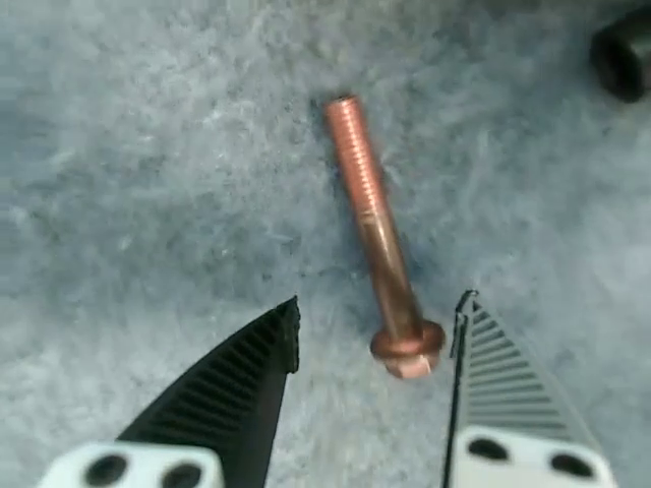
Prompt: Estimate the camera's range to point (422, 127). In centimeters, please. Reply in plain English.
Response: Looking through the camera, point (422, 127) is about 12 cm away.

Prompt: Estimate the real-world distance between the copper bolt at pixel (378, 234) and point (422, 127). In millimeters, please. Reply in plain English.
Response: The copper bolt at pixel (378, 234) and point (422, 127) are 29 mm apart.

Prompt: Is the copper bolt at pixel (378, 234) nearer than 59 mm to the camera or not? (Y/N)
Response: N

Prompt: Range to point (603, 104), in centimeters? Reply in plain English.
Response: Point (603, 104) is at a depth of 11 cm.

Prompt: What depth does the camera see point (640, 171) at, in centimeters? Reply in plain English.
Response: The distance between the lens and point (640, 171) is 12 cm.

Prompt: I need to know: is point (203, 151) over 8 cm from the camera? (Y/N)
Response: Y

